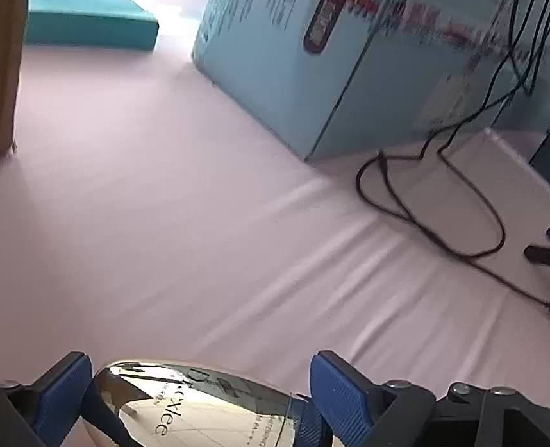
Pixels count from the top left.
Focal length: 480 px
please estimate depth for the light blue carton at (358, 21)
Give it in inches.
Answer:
Maybe 12.9 inches.
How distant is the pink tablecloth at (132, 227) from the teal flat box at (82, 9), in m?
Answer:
Around 0.263 meters.
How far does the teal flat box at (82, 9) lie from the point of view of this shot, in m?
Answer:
0.394 meters from the camera.
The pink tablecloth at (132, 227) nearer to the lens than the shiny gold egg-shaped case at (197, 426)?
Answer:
no
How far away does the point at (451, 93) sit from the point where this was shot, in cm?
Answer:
51.7 centimeters or so.
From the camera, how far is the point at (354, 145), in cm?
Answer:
The depth is 43.0 centimeters.
